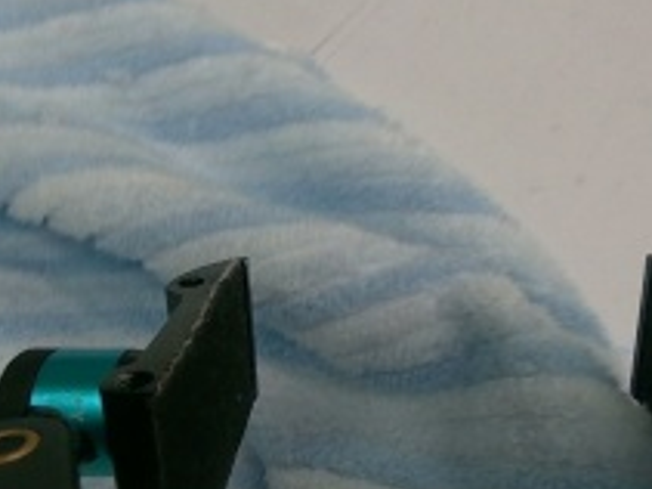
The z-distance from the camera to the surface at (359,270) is 4.7 inches.
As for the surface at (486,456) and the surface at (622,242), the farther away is the surface at (622,242).
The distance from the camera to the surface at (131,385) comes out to 2.8 inches.
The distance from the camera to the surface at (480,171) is 7.0 inches.
